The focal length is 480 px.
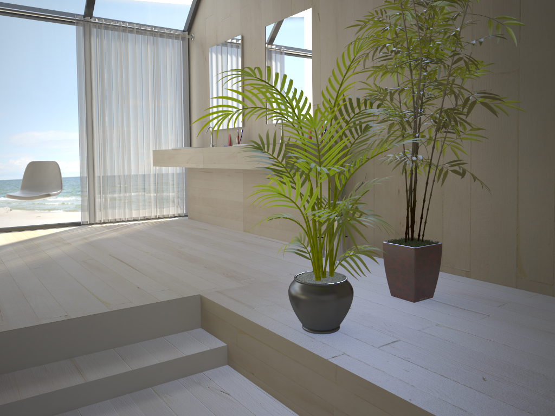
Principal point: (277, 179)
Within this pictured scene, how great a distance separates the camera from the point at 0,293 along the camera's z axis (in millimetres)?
2461

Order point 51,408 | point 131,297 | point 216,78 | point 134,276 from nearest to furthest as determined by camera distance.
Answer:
point 51,408 < point 131,297 < point 134,276 < point 216,78

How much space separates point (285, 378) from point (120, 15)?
14780 millimetres

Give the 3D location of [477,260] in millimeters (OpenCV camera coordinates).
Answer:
(1100, 450, 2643)

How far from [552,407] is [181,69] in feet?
16.0

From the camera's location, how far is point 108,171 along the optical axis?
16.3 ft

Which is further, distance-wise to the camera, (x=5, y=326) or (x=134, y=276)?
(x=134, y=276)

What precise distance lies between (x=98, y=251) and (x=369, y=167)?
2.07m

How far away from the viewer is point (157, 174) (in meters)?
5.31

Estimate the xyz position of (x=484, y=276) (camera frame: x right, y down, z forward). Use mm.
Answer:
(1128, 530, 2611)

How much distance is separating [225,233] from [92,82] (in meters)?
2.11

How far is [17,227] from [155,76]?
207 centimetres

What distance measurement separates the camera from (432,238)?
2879mm

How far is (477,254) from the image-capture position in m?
2.64

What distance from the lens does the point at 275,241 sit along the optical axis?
12.8ft

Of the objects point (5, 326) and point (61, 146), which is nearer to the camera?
point (5, 326)

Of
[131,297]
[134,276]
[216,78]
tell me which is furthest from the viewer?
[216,78]

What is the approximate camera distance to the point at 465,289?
8.05ft

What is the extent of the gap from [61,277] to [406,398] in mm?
2171

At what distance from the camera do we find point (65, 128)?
46.4 feet

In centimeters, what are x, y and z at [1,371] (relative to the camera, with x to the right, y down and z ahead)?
(-110, 77, 192)

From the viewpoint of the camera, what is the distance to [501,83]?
250cm
